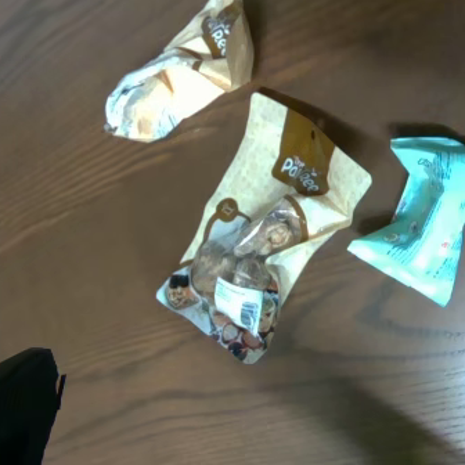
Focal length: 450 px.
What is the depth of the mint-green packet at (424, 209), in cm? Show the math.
True span ≈ 11.4 cm
Endpoints: (396, 278), (454, 137)
Apparent span = √((454 - 396)² + (278 - 137)²) = 152 px
Distance from the camera = focal length · true span / apparent span = 450 · 11.4 / 152 = 33.8 cm
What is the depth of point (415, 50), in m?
0.36
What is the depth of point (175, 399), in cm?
47.7
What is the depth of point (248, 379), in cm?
43.9
